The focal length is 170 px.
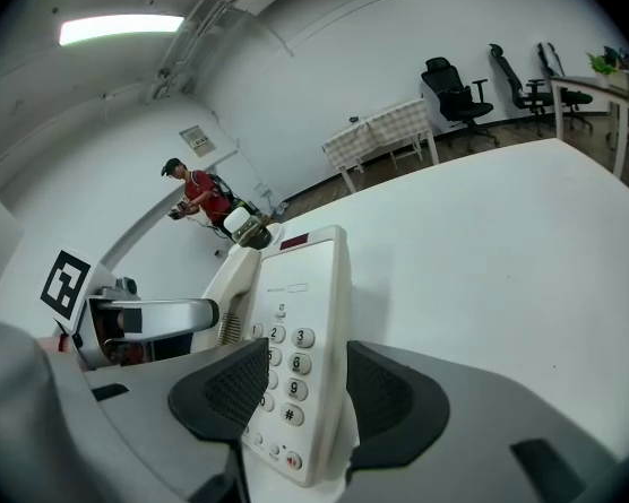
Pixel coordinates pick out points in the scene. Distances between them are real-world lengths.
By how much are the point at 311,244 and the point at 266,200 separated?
3.378 metres

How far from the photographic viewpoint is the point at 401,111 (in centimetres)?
111.6

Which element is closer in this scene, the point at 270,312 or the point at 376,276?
the point at 270,312

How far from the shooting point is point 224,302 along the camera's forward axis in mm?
156

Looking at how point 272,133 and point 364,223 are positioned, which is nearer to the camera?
point 364,223

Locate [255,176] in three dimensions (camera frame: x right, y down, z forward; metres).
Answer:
(-1.151, -1.471, 3.083)

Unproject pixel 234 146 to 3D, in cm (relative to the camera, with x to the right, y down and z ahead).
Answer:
(-149.0, -201.0, 276.0)

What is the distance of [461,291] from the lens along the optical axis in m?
0.123

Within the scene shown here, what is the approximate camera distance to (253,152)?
2.823m

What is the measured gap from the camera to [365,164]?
261.2cm

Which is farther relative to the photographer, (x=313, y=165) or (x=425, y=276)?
(x=313, y=165)

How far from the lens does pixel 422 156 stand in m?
1.872

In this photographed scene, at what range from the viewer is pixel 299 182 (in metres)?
3.091

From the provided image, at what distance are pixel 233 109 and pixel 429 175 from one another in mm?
3518

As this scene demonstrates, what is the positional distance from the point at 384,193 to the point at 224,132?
3629 mm

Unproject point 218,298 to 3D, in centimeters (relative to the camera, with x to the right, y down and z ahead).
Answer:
(-9.7, 4.8, 15.5)

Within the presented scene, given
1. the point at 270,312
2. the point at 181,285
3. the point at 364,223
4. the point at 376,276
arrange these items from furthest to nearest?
the point at 181,285 → the point at 364,223 → the point at 376,276 → the point at 270,312

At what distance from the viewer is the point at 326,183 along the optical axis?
2.992 m

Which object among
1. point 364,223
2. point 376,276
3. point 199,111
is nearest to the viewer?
point 376,276

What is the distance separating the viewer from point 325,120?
222.2 cm

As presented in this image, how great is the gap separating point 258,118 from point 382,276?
10.871 ft

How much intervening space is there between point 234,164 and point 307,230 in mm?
3191

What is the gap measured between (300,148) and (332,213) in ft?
9.330
